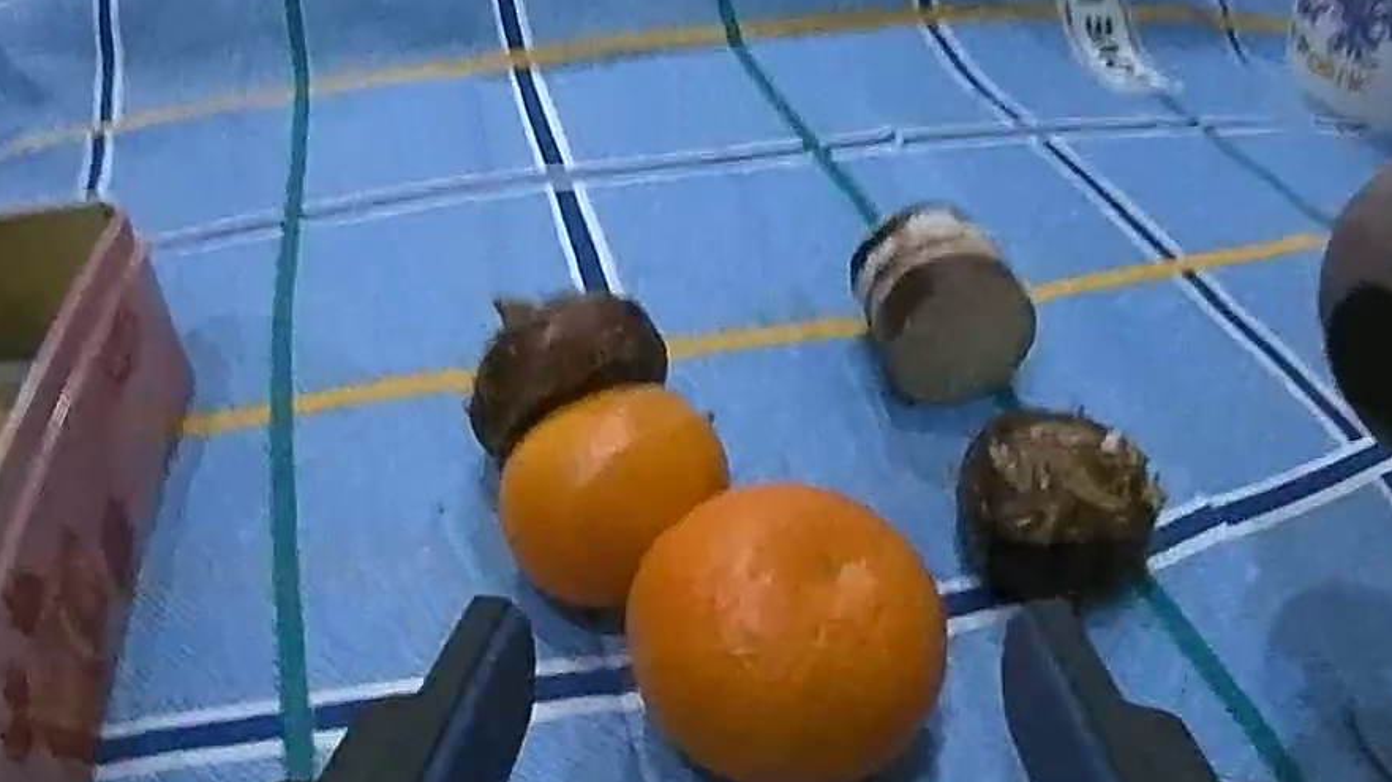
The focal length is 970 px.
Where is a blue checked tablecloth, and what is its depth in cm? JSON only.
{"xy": [470, 166], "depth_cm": 27.4}
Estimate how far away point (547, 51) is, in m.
0.325
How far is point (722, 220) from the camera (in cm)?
25.9
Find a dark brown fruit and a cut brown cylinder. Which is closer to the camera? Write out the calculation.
Dark brown fruit: at (564, 356), depth ≈ 17.0 cm
Cut brown cylinder: at (944, 327), depth ≈ 19.8 cm
Comparison: 17.0 < 19.8
Closer: dark brown fruit
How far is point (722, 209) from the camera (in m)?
0.263
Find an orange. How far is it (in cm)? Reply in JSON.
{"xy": [786, 635], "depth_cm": 12.6}
